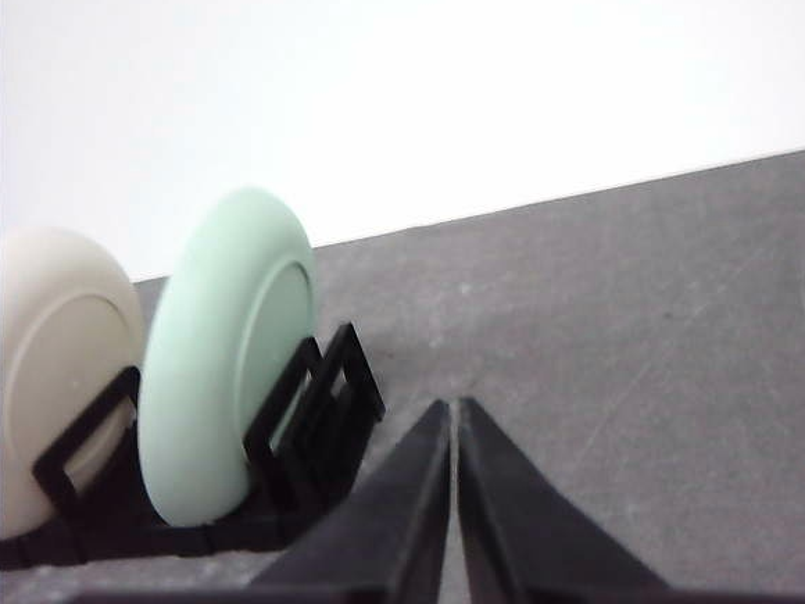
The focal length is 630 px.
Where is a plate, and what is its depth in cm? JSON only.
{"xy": [235, 311], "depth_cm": 32.2}
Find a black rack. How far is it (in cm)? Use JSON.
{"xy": [303, 475], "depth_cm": 34.4}
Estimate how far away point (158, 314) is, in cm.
29.5
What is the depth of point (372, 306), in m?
0.635
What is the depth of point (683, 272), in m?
0.534
